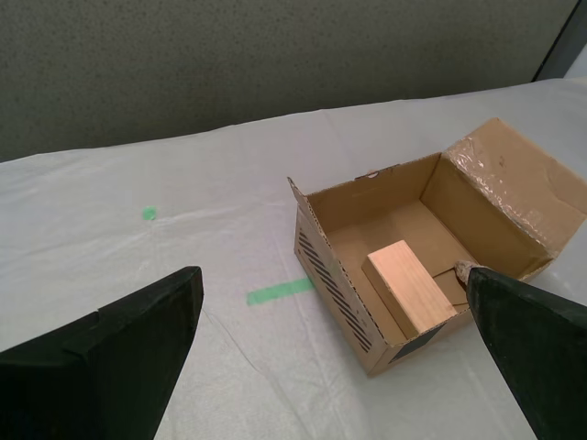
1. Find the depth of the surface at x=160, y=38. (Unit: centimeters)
About 75.5cm.
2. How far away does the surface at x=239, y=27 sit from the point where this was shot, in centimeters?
About 78.5cm.
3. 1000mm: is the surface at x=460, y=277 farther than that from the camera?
No.
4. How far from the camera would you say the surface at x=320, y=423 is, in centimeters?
About 38.0cm.
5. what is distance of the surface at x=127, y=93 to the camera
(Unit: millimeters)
About 808mm.
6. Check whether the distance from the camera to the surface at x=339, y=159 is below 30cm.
No.
